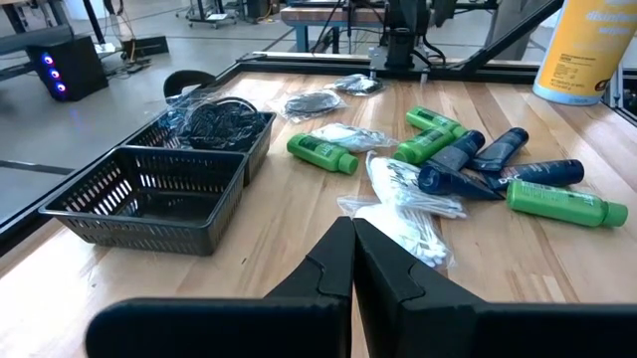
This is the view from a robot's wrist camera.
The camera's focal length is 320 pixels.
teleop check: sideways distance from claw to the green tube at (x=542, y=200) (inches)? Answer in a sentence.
The TCP must translate sideways to align with the green tube at (x=542, y=200), by 8.6 inches to the right.
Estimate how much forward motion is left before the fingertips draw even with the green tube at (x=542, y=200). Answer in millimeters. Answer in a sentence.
Looking down the gripper's axis, the fingertips are behind the green tube at (x=542, y=200) by 208 millimeters.
